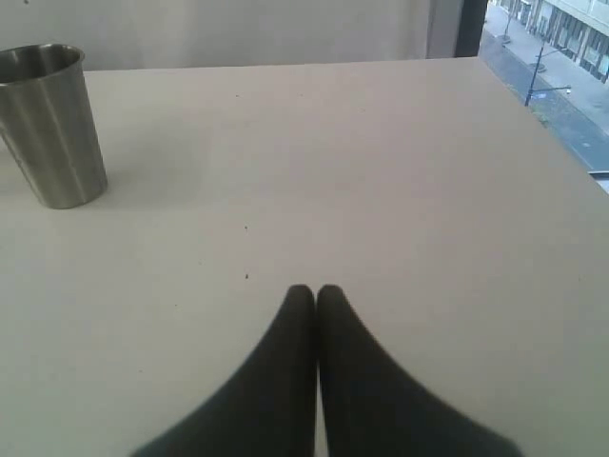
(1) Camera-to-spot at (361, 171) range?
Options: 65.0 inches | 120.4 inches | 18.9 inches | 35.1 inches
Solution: 18.9 inches
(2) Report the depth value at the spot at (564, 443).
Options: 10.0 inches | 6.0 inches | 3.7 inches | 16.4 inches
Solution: 10.0 inches
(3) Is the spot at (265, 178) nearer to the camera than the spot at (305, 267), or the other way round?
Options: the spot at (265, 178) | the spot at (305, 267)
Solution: the spot at (305, 267)
